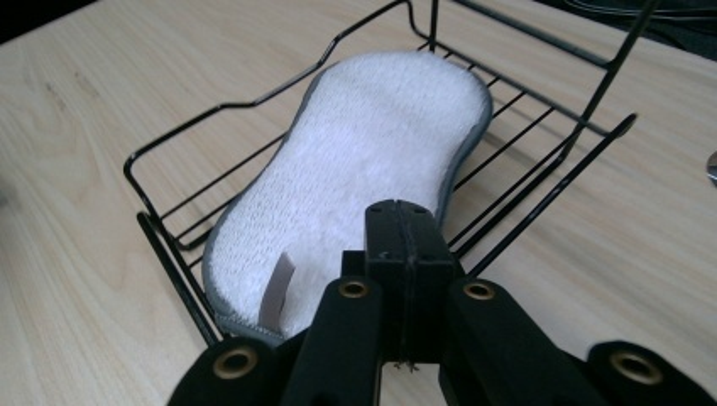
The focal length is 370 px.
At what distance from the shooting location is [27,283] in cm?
21.0

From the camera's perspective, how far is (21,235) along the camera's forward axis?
0.230 meters

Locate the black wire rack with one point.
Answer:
(210, 127)

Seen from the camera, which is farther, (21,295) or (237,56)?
(237,56)

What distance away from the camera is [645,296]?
6.48 inches

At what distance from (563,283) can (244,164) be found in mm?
193

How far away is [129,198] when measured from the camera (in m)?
0.234

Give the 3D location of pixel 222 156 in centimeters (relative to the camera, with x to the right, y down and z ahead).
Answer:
(-9.0, -3.2, 24.4)

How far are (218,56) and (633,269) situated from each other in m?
0.322

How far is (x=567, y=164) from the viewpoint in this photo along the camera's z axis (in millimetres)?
208

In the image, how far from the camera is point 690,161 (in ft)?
0.656

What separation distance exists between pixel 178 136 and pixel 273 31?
0.431 ft

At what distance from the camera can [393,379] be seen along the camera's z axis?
0.158 metres

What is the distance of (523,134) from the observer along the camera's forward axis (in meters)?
0.223

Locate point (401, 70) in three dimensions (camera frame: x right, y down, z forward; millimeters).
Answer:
(23, -68, 186)

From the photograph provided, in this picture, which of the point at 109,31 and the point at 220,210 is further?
the point at 109,31

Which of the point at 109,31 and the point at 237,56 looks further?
the point at 109,31

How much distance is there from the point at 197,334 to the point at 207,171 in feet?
0.345
